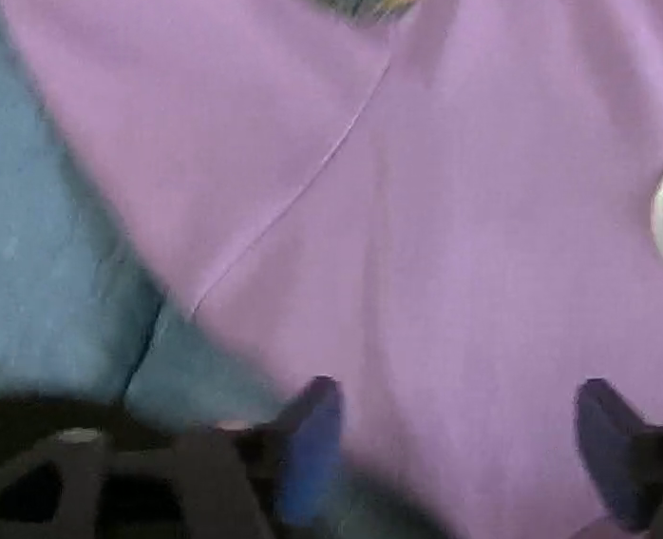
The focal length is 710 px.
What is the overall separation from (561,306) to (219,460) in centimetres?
22.4

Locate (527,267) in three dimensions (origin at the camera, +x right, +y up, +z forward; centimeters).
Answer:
(8.3, 0.1, 29.3)

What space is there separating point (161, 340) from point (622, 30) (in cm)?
29.8

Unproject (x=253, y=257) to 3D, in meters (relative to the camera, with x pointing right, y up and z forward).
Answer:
(-0.033, 0.005, 0.296)

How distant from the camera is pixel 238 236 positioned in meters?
0.299

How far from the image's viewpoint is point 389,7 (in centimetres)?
41.8

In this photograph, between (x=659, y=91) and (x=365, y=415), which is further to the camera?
(x=659, y=91)

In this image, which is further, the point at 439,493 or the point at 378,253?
the point at 378,253

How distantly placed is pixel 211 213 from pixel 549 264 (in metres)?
0.147

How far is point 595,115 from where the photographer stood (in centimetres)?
33.2

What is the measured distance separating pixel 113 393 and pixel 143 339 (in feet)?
0.091

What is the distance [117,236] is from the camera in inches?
12.38

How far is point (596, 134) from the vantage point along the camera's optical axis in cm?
32.6

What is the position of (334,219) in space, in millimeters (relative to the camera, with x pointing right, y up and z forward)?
(1, 21, 302)

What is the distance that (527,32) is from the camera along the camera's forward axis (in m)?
0.357

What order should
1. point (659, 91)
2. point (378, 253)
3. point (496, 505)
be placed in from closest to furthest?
point (496, 505)
point (378, 253)
point (659, 91)

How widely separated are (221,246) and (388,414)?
98mm

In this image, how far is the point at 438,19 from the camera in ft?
1.160

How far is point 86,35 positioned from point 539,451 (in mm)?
288

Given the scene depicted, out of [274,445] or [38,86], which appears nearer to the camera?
[274,445]

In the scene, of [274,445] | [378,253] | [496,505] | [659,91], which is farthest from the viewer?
[659,91]

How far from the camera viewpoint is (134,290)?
1.023 ft

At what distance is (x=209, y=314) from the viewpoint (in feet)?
0.941
